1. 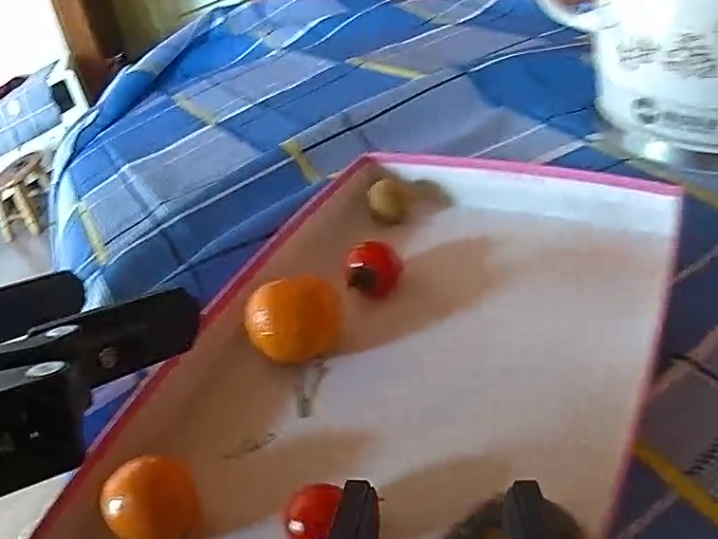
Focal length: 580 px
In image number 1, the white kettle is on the right.
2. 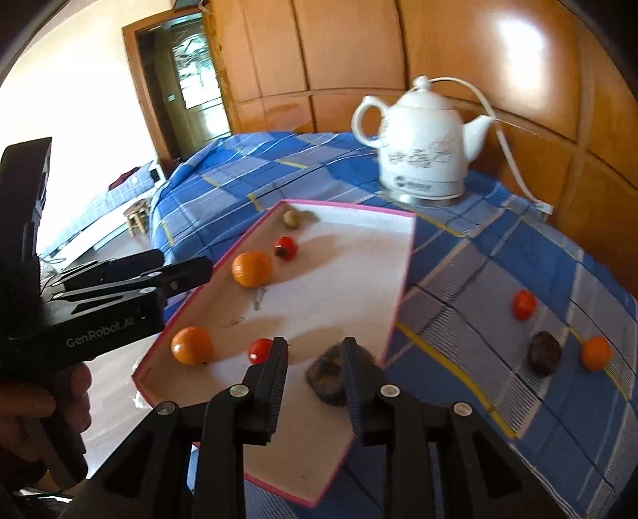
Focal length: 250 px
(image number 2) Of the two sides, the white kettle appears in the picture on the right.
